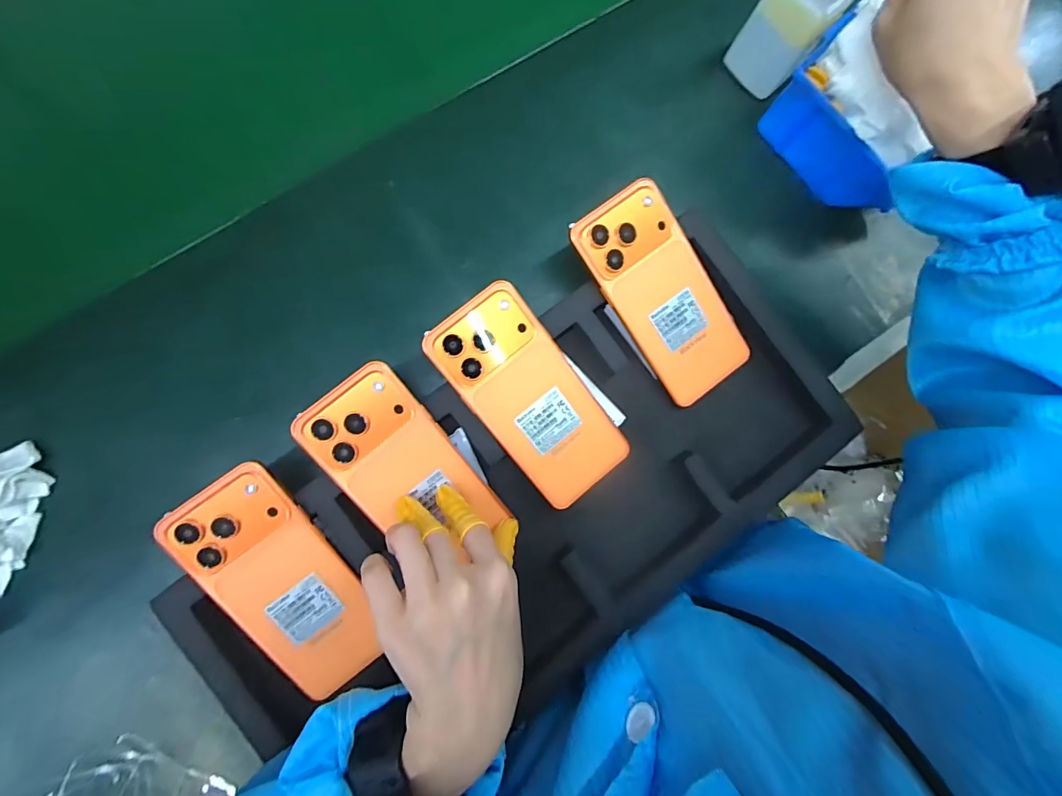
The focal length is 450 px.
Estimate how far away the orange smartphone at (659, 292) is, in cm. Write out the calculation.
Edges: (608, 199), (719, 384)
Physical size across the line of sight ≈ 16.3 cm
Size in pixels = √((719 - 608)² + (384 - 199)²) = 216 px
Distance from the camera = focal length · physical size / size in pixels = 450 · 16.3 / 216 = 34.0 cm
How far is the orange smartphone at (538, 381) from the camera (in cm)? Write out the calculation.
Edges: (459, 308), (593, 485)
Physical size across the line of sight ≈ 16.2 cm
Size in pixels = √((593 - 459)² + (485 - 308)²) = 222 px
Distance from the camera = focal length · physical size / size in pixels = 450 · 16.2 / 222 = 32.8 cm
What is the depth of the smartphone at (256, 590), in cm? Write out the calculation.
Edges: (199, 491), (364, 669)
Physical size across the line of sight ≈ 16.2 cm
Size in pixels = √((364 - 199)² + (669 - 491)²) = 243 px
Distance from the camera = focal length · physical size / size in pixels = 450 · 16.2 / 243 = 30.0 cm
